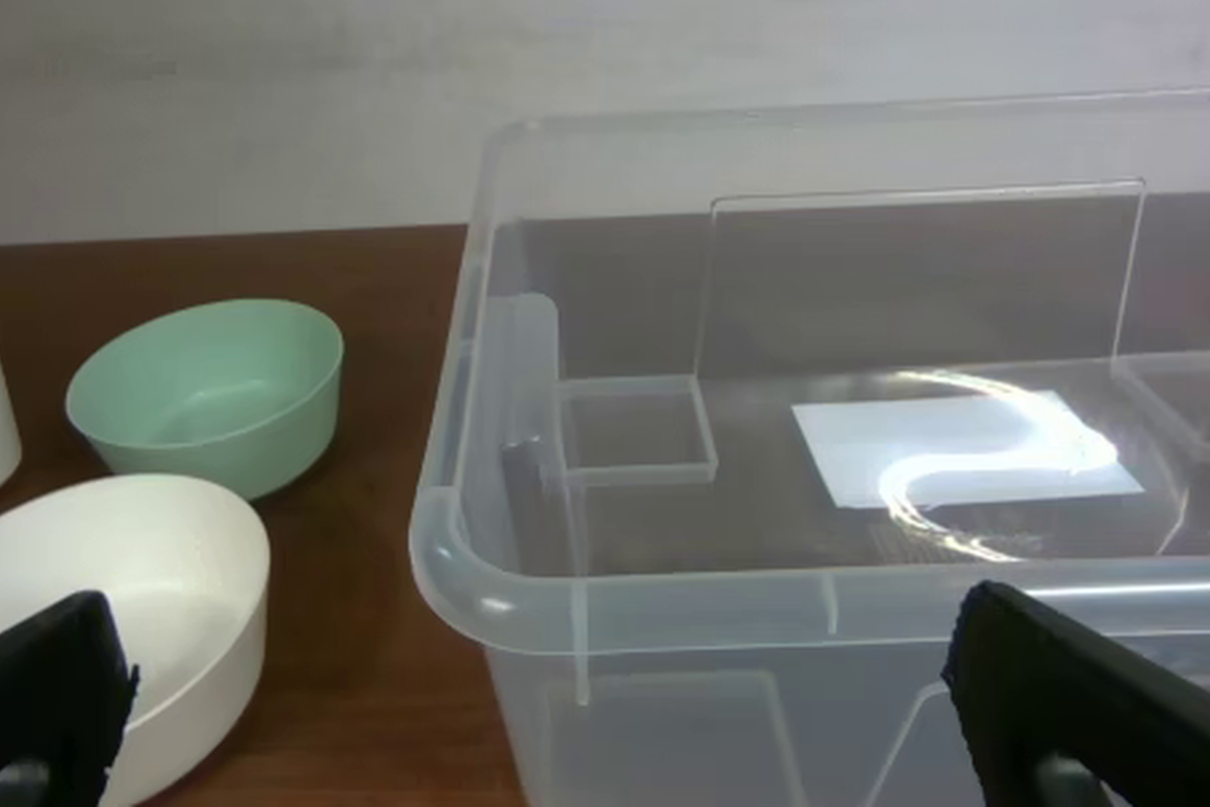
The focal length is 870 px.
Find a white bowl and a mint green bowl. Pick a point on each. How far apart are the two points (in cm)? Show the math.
White bowl: at (137, 538), depth ~ 31.5 cm
Mint green bowl: at (204, 396), depth ~ 43.2 cm
Offset across the image ~ 4.8 cm
Depth offset = 43.2 - 31.5 = 11.7 cm
Straight-line distance = sqrt(offset across the image**2 + depth offset**2) = sqrt(4.8**2 + 11.7**2) = 12.6 cm
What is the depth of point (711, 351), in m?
0.42
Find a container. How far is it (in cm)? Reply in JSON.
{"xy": [826, 396], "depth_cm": 41.3}
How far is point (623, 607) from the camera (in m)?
0.15
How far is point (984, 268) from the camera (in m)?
0.40
